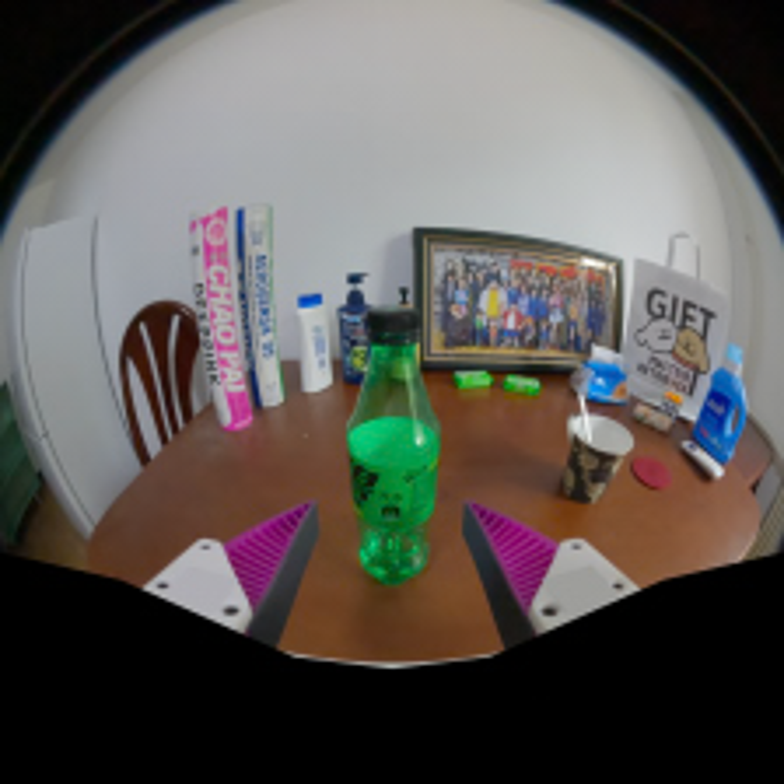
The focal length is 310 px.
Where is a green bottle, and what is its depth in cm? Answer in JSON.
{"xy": [393, 435], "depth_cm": 18.2}
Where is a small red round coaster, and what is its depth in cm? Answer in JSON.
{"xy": [642, 467], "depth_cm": 37.1}
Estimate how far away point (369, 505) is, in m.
0.201
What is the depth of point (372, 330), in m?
0.172
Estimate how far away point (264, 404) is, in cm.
58.3
